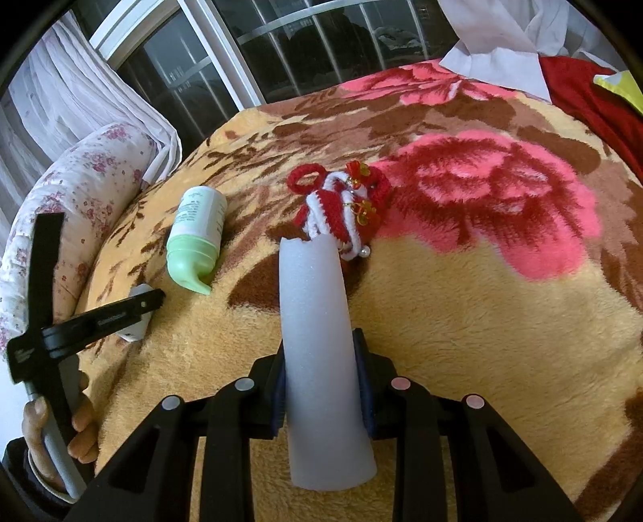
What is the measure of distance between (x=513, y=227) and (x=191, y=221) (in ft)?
0.779

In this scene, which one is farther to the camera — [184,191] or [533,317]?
[184,191]

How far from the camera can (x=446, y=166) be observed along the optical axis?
16.6 centimetres

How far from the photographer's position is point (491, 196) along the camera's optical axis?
13.8cm

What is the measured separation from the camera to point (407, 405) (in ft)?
0.214

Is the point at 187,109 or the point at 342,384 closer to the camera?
the point at 342,384

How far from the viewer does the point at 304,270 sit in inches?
4.23

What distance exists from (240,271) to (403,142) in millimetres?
192

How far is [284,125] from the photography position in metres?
0.345

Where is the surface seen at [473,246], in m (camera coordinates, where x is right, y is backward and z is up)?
(0.088, -0.127, 0.019)

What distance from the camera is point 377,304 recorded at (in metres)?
0.131

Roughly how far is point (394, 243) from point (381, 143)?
13.5cm

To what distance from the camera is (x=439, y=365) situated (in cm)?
10.0

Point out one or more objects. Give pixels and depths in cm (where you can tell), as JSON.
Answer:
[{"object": "white foam tube", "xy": [318, 345], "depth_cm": 9.4}, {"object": "barred window", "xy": [289, 52]}, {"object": "flowered pillow", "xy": [80, 189]}]

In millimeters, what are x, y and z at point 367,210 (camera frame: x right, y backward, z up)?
(25, -135, 38)

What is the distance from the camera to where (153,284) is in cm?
22.5

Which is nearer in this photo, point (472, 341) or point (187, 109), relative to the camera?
point (472, 341)

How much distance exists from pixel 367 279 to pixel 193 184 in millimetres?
357
